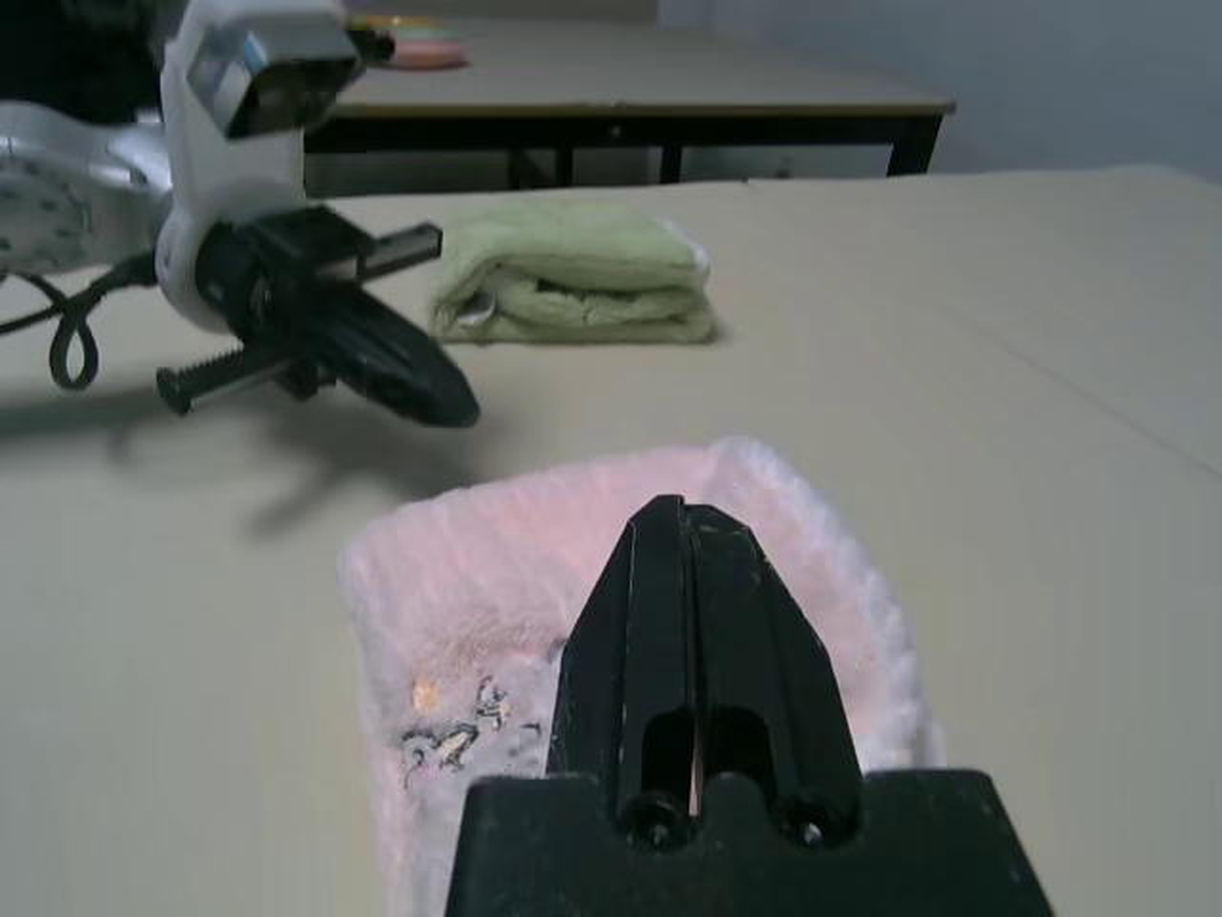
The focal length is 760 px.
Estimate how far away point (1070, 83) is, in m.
1.32
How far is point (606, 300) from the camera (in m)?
0.45
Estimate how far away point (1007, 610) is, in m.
0.28
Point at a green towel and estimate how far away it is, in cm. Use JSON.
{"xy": [545, 272], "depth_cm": 44.1}
